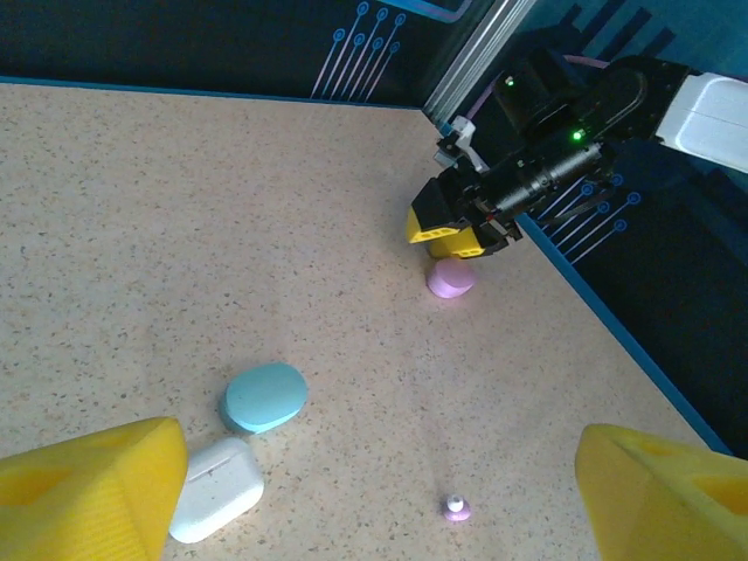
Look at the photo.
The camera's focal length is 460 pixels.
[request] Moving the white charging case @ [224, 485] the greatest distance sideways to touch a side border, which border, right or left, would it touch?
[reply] Right.
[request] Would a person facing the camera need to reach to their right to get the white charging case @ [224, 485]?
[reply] Yes.
